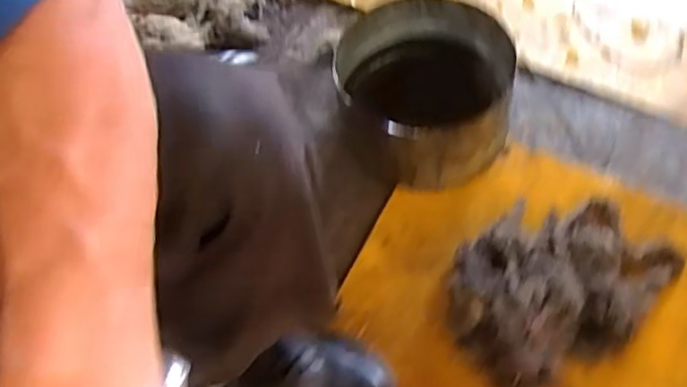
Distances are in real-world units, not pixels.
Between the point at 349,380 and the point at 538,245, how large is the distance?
285mm

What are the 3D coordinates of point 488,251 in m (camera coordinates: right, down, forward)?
(0.189, 0.073, 0.763)

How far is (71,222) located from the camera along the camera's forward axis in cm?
27.6

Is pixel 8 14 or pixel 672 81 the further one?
pixel 672 81

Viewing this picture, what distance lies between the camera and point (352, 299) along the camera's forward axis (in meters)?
0.792

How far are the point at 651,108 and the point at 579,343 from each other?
392 millimetres

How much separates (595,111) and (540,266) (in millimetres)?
287

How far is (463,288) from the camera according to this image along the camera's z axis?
74.1 centimetres

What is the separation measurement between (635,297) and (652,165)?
226 millimetres

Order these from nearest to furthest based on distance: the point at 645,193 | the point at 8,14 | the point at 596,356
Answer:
the point at 8,14, the point at 596,356, the point at 645,193

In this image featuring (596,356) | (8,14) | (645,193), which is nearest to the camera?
(8,14)

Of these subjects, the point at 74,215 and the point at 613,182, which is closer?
the point at 74,215

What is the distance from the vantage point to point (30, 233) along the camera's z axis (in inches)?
10.63

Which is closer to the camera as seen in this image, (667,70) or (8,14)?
(8,14)

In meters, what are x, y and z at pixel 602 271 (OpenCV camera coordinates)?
(0.321, 0.097, 0.716)

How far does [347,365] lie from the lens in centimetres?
73.3

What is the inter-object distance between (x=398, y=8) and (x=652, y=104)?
42.1 cm

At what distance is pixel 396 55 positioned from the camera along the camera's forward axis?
0.925 meters

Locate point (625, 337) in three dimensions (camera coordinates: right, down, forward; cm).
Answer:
(33.8, 17.1, 69.6)

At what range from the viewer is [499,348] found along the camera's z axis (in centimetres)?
70.8

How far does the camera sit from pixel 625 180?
81.2 centimetres

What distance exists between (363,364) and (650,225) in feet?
1.368

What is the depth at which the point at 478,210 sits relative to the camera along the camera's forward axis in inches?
32.19
